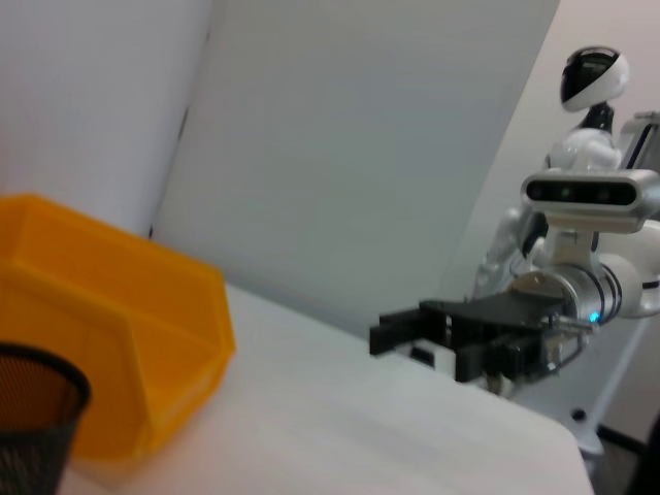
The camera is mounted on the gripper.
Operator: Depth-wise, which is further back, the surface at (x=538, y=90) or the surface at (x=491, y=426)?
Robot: the surface at (x=538, y=90)
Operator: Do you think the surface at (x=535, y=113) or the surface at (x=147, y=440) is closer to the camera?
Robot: the surface at (x=147, y=440)
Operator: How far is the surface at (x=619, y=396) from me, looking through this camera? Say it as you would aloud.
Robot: one hundred five inches
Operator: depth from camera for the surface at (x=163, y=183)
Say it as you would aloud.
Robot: thirty-four inches
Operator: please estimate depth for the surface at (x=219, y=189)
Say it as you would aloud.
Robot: thirty-four inches
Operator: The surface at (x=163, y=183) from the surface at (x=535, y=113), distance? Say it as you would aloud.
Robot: seventy-seven inches
